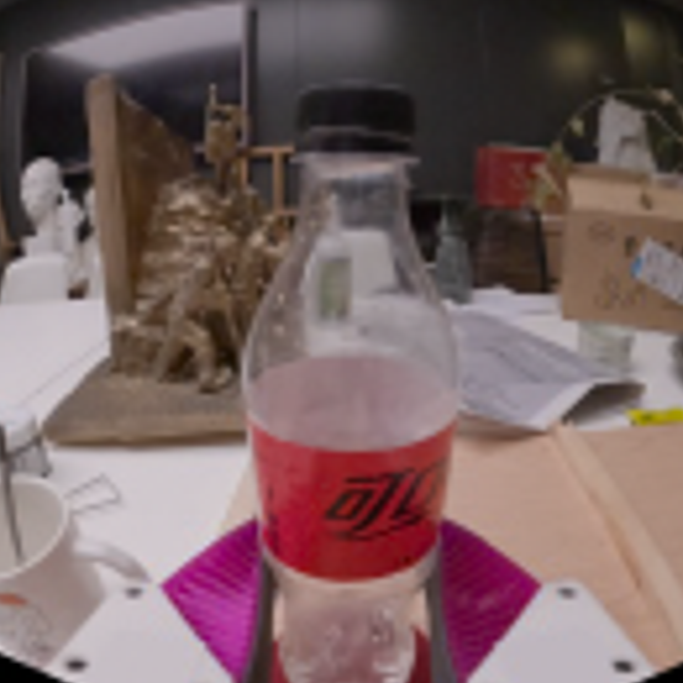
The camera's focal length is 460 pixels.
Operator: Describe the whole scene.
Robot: A clear plastic bottle with a black cap and a red label stands in the foreground, in front of magenta gripper parts. Behind it are a white tabletop with a mug, a brownish-gold sculpture on a base, some papers and a cardboard box. White bust-like figures and a dark wall are in the background.
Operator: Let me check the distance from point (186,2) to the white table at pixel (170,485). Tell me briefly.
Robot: Somewhere around 8.9ft.
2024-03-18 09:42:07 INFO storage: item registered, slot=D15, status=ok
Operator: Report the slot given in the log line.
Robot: The slot is D15.
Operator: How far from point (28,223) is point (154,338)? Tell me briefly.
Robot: Roughly 8.7ft in a straight line.
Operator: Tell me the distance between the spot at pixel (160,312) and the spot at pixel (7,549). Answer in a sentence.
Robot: That's roughly 1.1ft.
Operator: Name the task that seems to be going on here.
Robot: Grasping or moving a bottle
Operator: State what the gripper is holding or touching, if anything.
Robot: Apparently a clear plastic bottle
